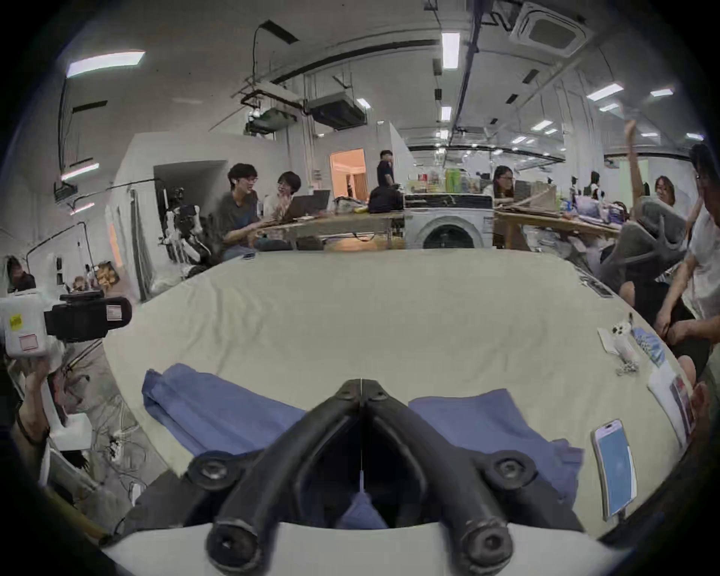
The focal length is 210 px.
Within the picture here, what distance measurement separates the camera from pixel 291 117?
4.477 m

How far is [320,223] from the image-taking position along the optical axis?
50.64 inches

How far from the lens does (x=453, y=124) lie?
554.4 centimetres

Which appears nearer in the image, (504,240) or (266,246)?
(504,240)

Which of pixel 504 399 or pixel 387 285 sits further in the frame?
pixel 387 285

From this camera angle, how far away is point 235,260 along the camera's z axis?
1.222 meters

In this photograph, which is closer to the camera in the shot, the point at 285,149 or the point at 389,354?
the point at 389,354

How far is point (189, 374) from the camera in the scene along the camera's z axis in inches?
12.67

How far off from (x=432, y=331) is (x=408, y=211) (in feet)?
3.467

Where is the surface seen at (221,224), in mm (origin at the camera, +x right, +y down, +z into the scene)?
(-1100, -513, 1422)

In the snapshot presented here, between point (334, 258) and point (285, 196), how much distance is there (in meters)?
1.244

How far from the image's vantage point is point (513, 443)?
0.166m

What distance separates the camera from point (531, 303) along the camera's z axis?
0.455 m

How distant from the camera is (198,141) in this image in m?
2.970

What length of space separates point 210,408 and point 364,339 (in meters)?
0.315

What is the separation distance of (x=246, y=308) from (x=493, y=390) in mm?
639

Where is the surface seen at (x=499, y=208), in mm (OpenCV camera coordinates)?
(888, -511, 1112)

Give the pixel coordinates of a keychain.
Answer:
[622,351]

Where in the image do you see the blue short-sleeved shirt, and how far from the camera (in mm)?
[217, 404], 265 mm
